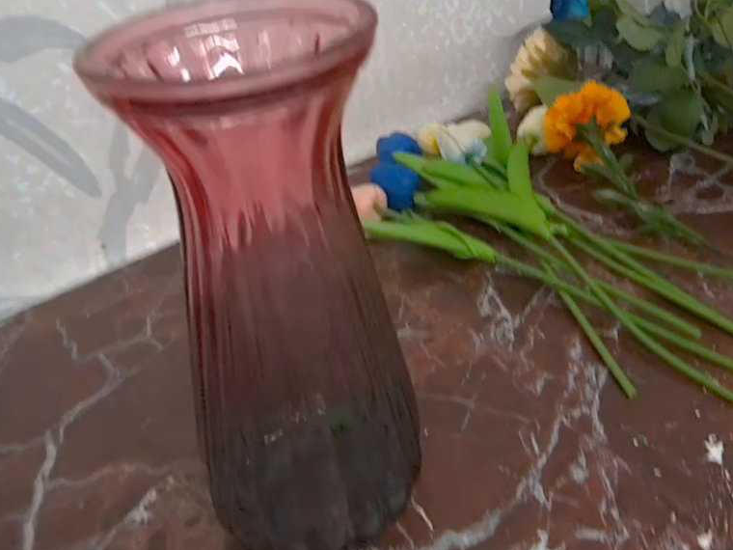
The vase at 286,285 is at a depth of 244 mm.
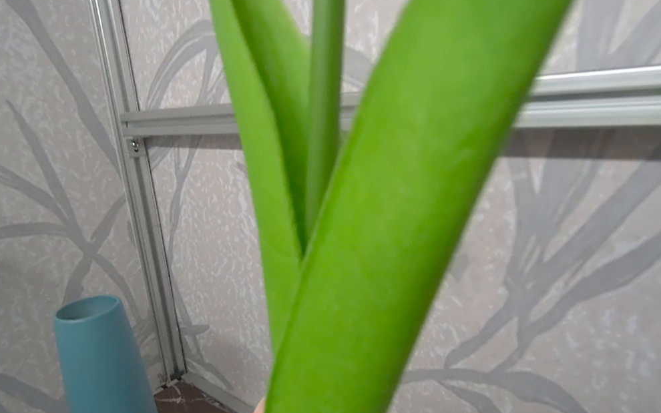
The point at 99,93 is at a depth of 669 mm.
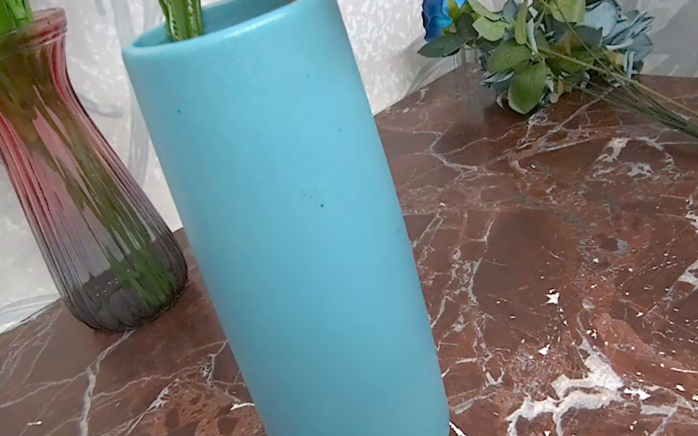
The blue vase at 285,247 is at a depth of 180 mm.
